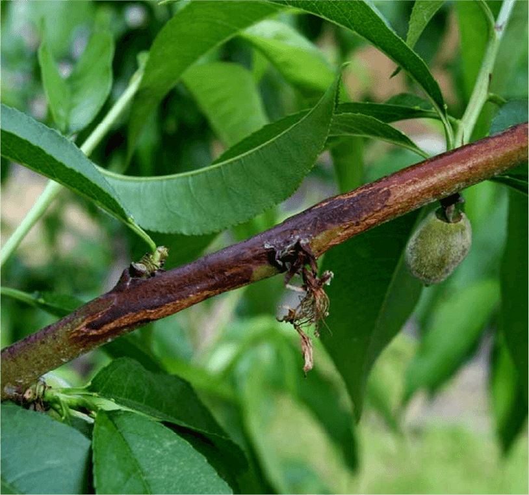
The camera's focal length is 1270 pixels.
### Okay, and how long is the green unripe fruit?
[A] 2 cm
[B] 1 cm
[A] 2 cm

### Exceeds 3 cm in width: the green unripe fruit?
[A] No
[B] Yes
[A] No

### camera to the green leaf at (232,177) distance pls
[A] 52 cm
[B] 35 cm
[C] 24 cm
[B] 35 cm

